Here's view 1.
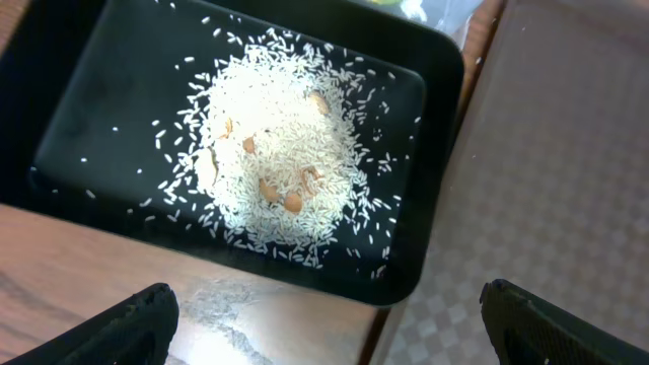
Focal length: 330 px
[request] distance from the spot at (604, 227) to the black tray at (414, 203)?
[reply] 0.167 m.
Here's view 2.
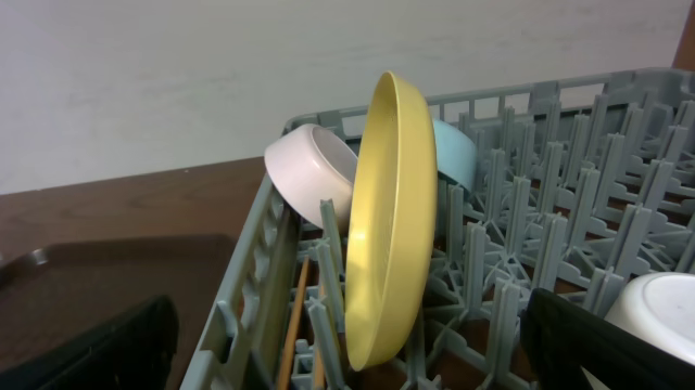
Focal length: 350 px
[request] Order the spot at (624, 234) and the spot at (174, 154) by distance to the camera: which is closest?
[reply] The spot at (624, 234).
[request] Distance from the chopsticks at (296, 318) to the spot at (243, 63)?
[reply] 0.416 m.
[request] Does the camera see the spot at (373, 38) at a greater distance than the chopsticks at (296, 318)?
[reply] Yes.
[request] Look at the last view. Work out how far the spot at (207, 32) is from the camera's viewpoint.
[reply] 0.519 m.
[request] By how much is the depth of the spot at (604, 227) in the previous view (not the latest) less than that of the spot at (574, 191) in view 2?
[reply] 0.136 m.
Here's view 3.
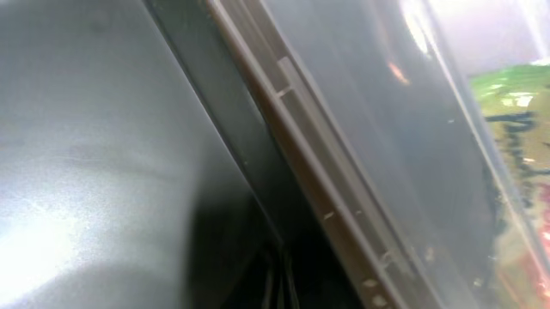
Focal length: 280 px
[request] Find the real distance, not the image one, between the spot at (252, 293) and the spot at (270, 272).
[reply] 0.010 m.
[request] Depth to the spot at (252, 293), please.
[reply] 0.062 m.
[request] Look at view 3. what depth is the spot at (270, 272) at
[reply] 0.071 m.
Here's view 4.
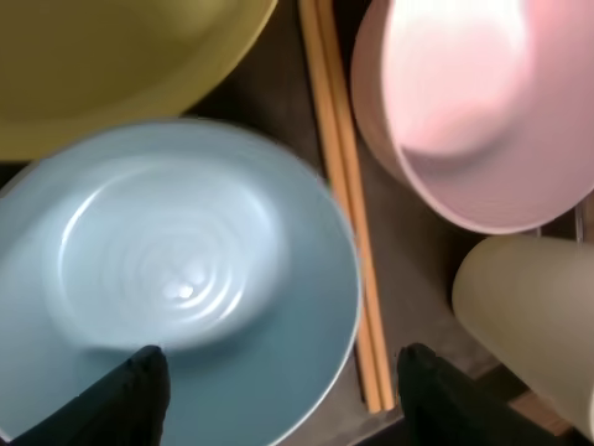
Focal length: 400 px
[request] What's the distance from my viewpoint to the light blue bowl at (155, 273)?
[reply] 0.161 m.
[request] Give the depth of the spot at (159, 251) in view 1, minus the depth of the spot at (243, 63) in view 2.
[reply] -0.322 m.
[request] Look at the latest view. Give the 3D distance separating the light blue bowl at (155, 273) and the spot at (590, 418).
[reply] 0.165 m.
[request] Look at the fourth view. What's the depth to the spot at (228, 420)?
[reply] 0.148 m.
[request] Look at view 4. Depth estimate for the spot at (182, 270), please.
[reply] 0.165 m.
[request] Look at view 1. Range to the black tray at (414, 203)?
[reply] 0.233 m.
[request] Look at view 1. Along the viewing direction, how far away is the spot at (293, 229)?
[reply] 0.231 m.
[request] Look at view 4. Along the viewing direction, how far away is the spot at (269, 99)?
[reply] 0.161 m.
